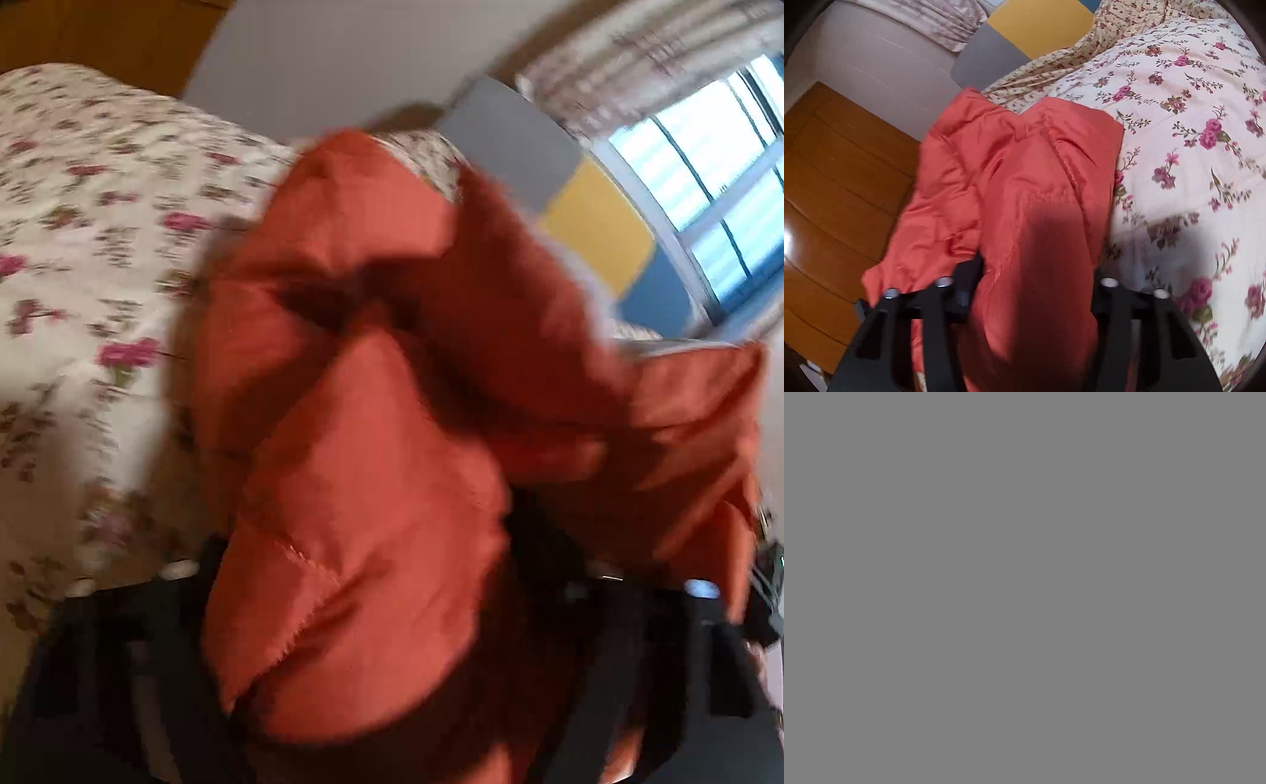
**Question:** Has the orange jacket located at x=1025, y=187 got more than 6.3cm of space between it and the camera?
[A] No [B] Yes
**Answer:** B

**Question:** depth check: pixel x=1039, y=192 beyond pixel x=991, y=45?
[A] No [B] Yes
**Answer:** A

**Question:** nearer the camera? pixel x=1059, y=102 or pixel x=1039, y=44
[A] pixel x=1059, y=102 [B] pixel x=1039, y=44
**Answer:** A

